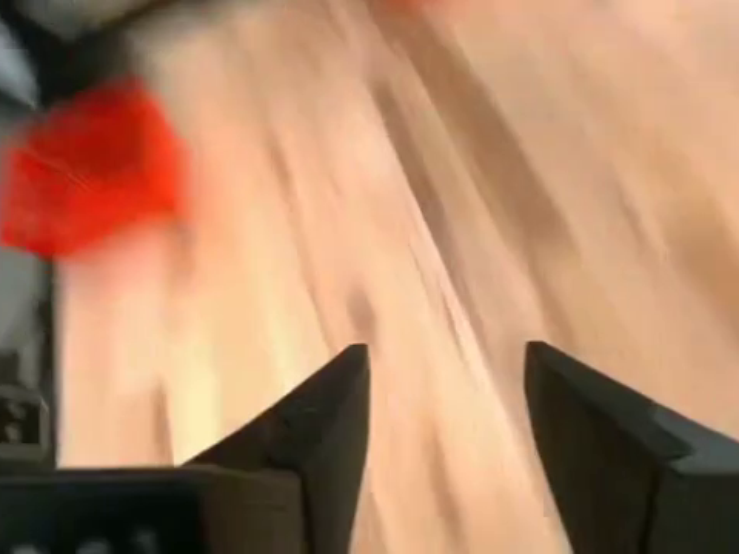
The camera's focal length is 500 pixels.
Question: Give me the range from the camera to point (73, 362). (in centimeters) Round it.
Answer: 42 centimeters.

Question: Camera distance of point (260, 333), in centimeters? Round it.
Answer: The depth is 38 centimeters.

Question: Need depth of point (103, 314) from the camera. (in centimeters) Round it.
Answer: Maybe 44 centimeters.

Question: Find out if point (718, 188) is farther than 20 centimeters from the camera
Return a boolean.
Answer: True

